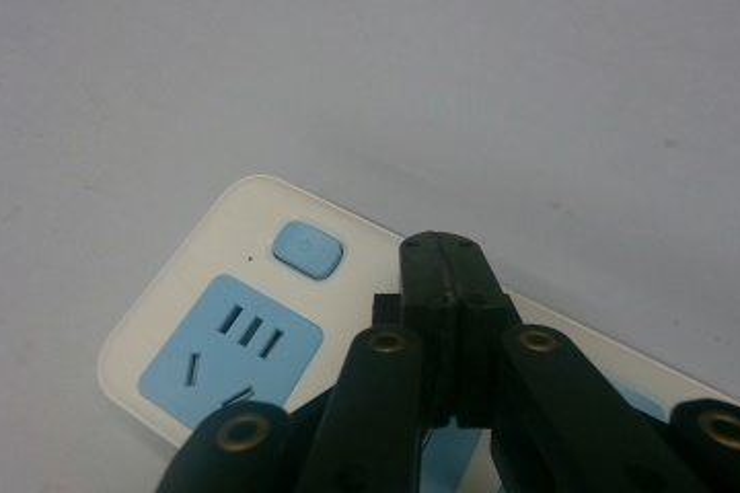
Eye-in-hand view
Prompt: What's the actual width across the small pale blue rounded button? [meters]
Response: 0.012 m wide.

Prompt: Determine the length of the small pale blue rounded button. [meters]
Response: 0.018 m or so.

